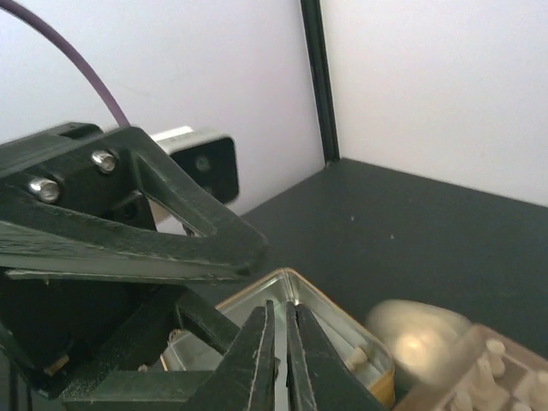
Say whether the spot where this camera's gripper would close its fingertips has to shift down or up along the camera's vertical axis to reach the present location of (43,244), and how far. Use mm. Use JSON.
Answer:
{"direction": "up", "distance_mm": 23}

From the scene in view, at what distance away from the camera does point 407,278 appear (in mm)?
446

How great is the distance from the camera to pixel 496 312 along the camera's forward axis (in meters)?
0.38

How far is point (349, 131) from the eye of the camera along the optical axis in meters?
0.81

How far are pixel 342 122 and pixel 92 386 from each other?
0.78 metres

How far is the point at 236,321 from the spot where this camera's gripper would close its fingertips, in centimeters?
35.2

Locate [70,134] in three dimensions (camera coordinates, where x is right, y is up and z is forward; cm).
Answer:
(-7.7, 2.8, 12.7)

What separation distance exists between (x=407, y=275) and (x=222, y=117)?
1.488 feet

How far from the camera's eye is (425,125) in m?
0.64

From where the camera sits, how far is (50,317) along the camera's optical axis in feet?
0.38

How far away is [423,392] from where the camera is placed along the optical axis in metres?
0.30

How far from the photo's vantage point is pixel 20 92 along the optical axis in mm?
480

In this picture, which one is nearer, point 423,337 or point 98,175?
point 98,175

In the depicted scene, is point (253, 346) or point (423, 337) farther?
point (423, 337)

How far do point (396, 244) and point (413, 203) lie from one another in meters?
0.12

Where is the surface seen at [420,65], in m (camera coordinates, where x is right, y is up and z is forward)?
(0.270, 0.253, 0.596)

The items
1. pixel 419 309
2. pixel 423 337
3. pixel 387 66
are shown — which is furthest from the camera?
pixel 387 66

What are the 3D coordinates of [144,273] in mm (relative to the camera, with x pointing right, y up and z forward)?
(-33, -17, 87)

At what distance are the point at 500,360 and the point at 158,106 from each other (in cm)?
59.7

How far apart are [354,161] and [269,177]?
0.21 m

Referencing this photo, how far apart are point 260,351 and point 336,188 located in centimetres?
65.3

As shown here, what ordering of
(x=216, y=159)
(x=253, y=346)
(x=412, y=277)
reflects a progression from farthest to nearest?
(x=412, y=277) > (x=216, y=159) > (x=253, y=346)

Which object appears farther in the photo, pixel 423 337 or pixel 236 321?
pixel 236 321

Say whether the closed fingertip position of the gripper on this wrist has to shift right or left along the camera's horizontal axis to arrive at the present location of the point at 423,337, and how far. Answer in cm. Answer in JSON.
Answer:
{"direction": "right", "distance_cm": 16.5}

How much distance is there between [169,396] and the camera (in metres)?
0.12

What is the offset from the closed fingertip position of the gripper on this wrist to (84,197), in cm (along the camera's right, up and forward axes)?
(-6.3, 3.6, 1.3)

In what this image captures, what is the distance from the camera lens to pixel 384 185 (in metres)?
0.67
